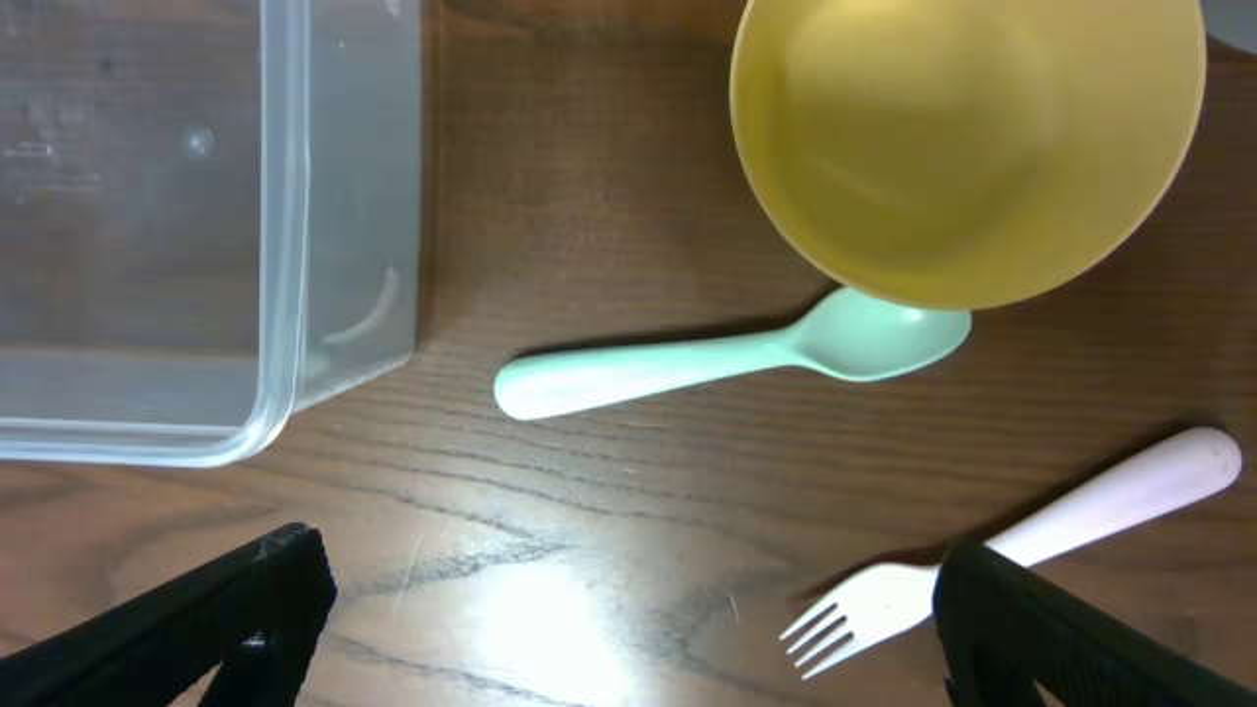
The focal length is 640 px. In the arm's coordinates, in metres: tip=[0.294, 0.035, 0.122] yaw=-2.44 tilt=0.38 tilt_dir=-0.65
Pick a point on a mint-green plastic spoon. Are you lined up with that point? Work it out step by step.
Mint-green plastic spoon: at (861, 340)
Spot straight below the gripper: (656, 427)
Error right in the image ≈ 0.068 m
Error up in the image ≈ 0.032 m
Image right, in the arm's axes = (cos(yaw), sin(yaw)) = (cos(-2.44), sin(-2.44)) = (-0.764, -0.645)
Image up, in the arm's axes = (-sin(yaw), cos(yaw)) = (0.645, -0.764)
Move = error right × image right + error up × image up = 0.068 × (-0.764, -0.645) + 0.032 × (0.645, -0.764) = (-0.031, -0.068) m
New position = tip + move = (0.294, 0.035) + (-0.031, -0.068) = (0.263, -0.033) m
Length of the move = √((-0.031)² + (-0.068)²) = 0.075 m
Lined up (within 0.02 m)? 0.075 ≥ 0.02, so no
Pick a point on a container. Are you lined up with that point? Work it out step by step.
Container: at (211, 118)
Spot straight below the gripper: (656, 427)
Error right in the image ≈ -0.165 m
Error up in the image ≈ 0.111 m
Image right, in the arm's axes = (cos(yaw), sin(yaw)) = (cos(-2.44), sin(-2.44)) = (-0.764, -0.645)
Image up, in the arm's axes = (-sin(yaw), cos(yaw)) = (0.645, -0.764)
Move = error right × image right + error up × image up = -0.165 × (-0.764, -0.645) + 0.111 × (0.645, -0.764) = (0.198, 0.022) m
New position = tip + move = (0.294, 0.035) + (0.198, 0.022) = (0.492, 0.057) m
Length of the move = √(0.198² + 0.022²) = 0.199 m
Lined up (within 0.02 m)? 0.199 ≥ 0.02, so no
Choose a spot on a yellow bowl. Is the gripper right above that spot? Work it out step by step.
Yellow bowl: at (963, 128)
Spot straight below the gripper: (656, 427)
Error right in the image ≈ 0.100 m
Error up in the image ≈ 0.101 m
Image right, in the arm's axes = (cos(yaw), sin(yaw)) = (cos(-2.44), sin(-2.44)) = (-0.764, -0.645)
Image up, in the arm's axes = (-sin(yaw), cos(yaw)) = (0.645, -0.764)
Move = error right × image right + error up × image up = 0.100 × (-0.764, -0.645) + 0.101 × (0.645, -0.764) = (-0.011, -0.142) m
New position = tip + move = (0.294, 0.035) + (-0.011, -0.142) = (0.283, -0.107) m
Length of the move = √((-0.011)² + (-0.142)²) = 0.142 m
Lined up (within 0.02 m)? 0.142 ≥ 0.02, so no
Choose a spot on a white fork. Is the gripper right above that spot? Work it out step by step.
White fork: at (1185, 468)
Spot straight below the gripper: (656, 427)
Error right in the image ≈ 0.173 m
Error up in the image ≈ -0.009 m
Image right, in the arm's axes = (cos(yaw), sin(yaw)) = (cos(-2.44), sin(-2.44)) = (-0.764, -0.645)
Image up, in the arm's axes = (-sin(yaw), cos(yaw)) = (0.645, -0.764)
Move = error right × image right + error up × image up = 0.173 × (-0.764, -0.645) + (-0.009) × (0.645, -0.764) = (-0.138, -0.105) m
New position = tip + move = (0.294, 0.035) + (-0.138, -0.105) = (0.156, -0.070) m
Length of the move = √((-0.138)² + (-0.105)²) = 0.173 m
Lined up (within 0.02 m)? 0.173 ≥ 0.02, so no
